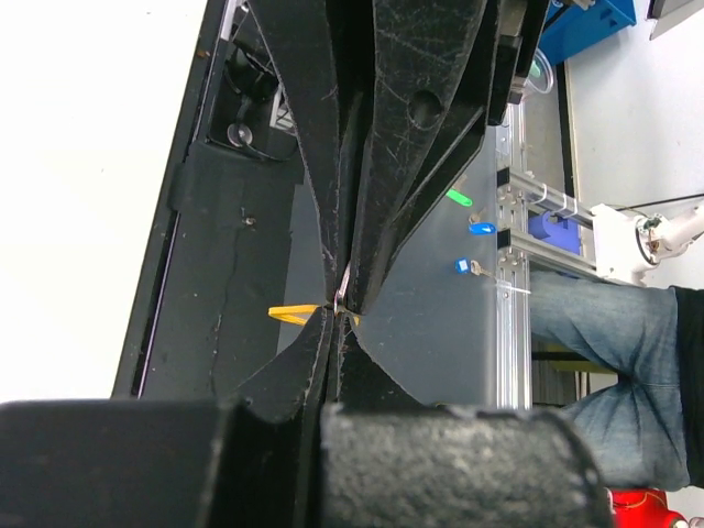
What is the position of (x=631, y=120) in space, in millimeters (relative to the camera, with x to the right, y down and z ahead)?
(1393, -733, 2111)

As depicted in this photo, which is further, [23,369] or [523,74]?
[23,369]

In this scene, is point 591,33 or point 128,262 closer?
point 128,262

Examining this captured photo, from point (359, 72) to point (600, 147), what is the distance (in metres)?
2.56

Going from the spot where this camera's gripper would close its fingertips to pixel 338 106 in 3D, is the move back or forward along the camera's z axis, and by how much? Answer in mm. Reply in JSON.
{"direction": "back", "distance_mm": 41}

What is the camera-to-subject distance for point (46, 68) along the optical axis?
1.396ft

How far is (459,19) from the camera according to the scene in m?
0.08

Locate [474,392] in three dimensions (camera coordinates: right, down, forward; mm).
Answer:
(188, 185, 649)

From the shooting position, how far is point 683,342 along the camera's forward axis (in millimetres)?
811

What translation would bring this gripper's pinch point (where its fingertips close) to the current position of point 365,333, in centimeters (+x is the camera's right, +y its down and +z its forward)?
(2.6, 6.7, 41.4)

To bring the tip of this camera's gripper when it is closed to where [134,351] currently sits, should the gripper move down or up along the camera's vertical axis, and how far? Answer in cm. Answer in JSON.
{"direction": "down", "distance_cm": 6.4}

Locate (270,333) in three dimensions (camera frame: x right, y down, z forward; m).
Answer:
(-0.091, 0.074, 0.496)

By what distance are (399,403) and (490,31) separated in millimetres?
90

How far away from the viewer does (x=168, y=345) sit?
437 mm

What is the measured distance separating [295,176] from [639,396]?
80.1cm

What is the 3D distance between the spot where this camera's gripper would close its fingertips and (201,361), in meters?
0.35

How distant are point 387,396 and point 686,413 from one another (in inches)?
38.14

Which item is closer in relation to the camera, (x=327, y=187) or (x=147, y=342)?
(x=327, y=187)

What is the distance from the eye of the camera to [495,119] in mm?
148

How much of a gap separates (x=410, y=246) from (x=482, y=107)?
0.50 meters

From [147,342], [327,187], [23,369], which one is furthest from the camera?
[147,342]

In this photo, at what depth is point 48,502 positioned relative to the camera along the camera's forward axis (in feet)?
0.10

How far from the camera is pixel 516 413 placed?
0.03 metres

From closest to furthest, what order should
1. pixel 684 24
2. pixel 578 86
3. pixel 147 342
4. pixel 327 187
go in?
1. pixel 327 187
2. pixel 147 342
3. pixel 684 24
4. pixel 578 86

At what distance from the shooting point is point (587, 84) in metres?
2.36

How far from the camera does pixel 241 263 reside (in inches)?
19.44

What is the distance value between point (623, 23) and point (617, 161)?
2.212 feet
